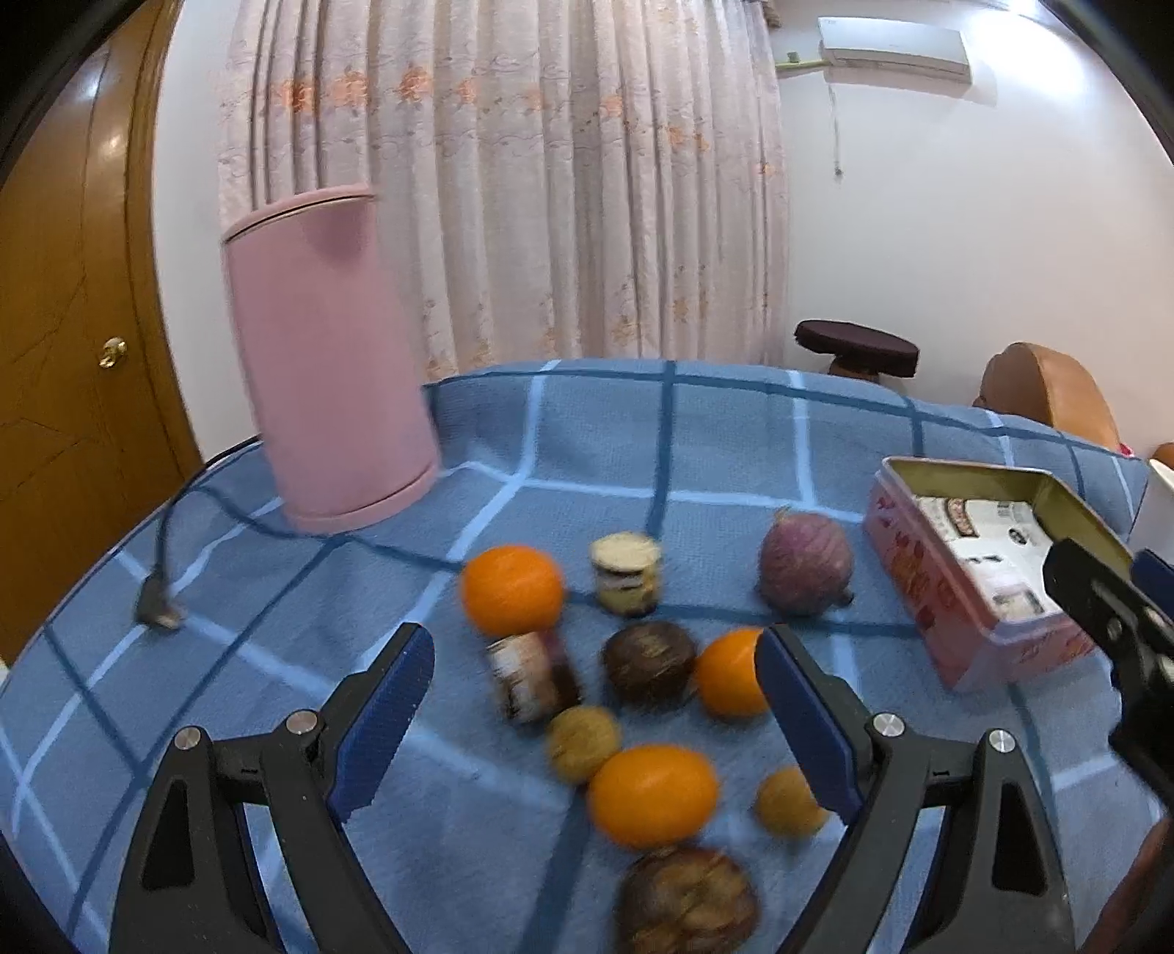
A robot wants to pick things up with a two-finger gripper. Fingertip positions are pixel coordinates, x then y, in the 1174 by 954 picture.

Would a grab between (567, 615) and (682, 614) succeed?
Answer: No

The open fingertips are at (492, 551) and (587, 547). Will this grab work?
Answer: No

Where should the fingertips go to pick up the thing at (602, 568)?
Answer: [[572, 583], [679, 586]]

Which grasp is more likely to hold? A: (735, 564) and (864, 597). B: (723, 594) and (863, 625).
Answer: A

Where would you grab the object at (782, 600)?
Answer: [[718, 558], [880, 594]]

